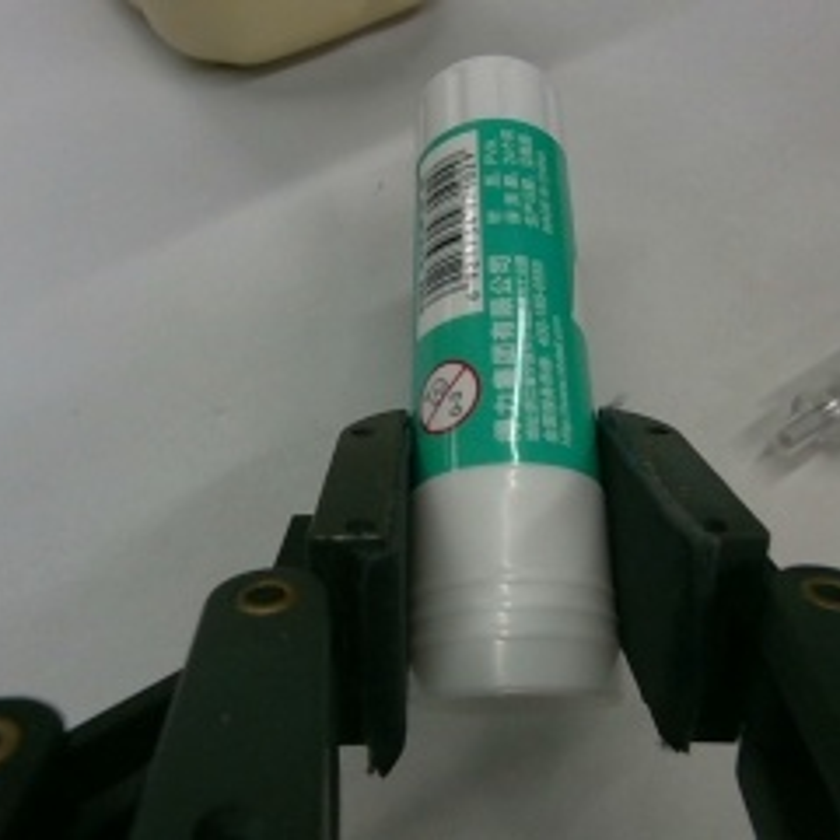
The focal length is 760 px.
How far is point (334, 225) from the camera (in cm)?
16.6
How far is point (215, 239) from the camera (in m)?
0.162
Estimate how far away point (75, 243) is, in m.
0.159
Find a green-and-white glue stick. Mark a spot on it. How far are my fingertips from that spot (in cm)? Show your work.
Where the fingertips would meet: at (505, 470), depth ≈ 11.4 cm
Green-and-white glue stick: at (502, 351), depth ≈ 8.6 cm
Ahead = object depth - fingertip depth = 8.6 - 11.4 = -2.8 cm
Right of the fingertips ≈ -0.3 cm
Down from the fingertips ≈ -1.5 cm
Total distance = √(ahead² + right² + down²) = √((-2.8)² + (-0.3)² + (-1.5)²) = 3.2 cm
